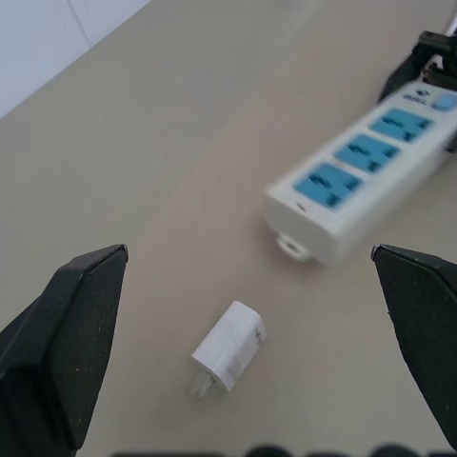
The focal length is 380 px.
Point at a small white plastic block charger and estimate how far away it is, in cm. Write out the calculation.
Location: (233, 342)
Edge pixels: (195, 396), (253, 311)
Apparent size = sqrt((253 - 195)**2 + (396 - 311)**2) = 103 px
True size ~ 6.6 cm
Distance = focal length * true size / apparent size = 380 * 6.6 / 103 = 24.3 cm
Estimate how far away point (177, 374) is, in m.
0.249
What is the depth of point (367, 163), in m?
0.244
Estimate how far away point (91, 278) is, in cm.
7.6
